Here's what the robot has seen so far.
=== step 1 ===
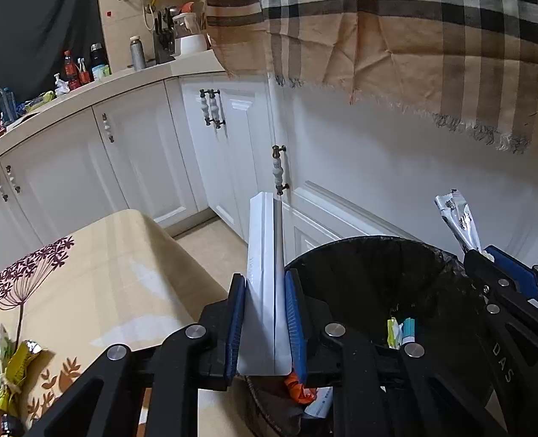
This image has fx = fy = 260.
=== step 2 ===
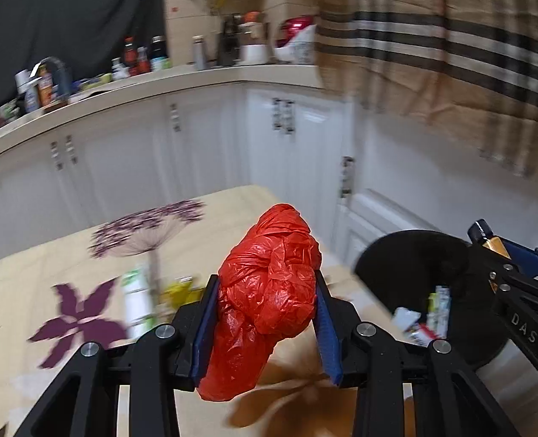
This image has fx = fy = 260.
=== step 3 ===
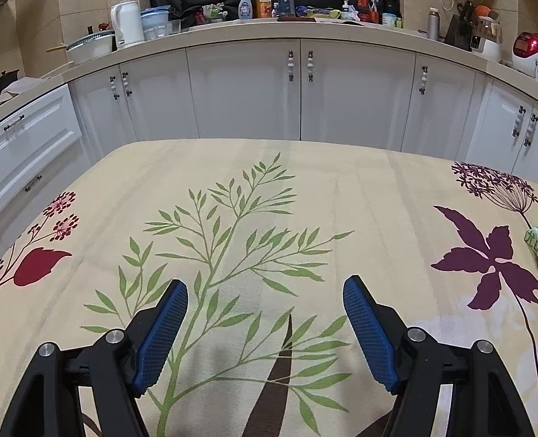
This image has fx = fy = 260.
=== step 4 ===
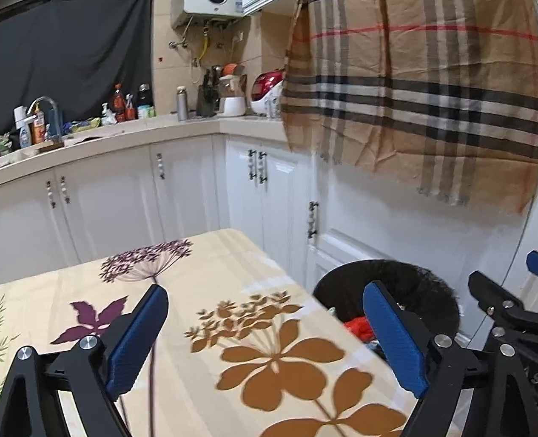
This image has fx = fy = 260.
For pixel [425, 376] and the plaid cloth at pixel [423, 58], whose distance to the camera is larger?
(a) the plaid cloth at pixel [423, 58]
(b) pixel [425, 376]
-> (a)
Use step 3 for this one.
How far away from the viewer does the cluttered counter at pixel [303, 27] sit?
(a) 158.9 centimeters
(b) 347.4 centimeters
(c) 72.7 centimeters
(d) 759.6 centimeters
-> (c)
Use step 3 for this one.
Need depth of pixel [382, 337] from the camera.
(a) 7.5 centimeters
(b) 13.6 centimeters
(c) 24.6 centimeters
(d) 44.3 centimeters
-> (a)
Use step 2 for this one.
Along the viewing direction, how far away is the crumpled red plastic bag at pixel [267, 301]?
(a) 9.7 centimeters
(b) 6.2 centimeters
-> (a)
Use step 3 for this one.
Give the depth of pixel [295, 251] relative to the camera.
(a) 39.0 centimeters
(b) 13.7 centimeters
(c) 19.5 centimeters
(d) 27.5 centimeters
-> (c)
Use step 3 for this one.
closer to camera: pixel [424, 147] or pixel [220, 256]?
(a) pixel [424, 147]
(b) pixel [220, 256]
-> (b)
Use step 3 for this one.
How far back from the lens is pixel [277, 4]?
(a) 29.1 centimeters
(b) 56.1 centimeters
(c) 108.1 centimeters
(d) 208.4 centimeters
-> (c)
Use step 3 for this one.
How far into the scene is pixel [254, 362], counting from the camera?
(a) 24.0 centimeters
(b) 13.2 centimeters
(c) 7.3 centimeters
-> (b)
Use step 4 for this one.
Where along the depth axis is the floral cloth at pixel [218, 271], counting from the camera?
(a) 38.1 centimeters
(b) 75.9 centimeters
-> (a)
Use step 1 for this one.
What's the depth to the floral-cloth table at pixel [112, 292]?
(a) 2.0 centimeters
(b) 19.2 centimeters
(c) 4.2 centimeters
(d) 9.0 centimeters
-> (b)
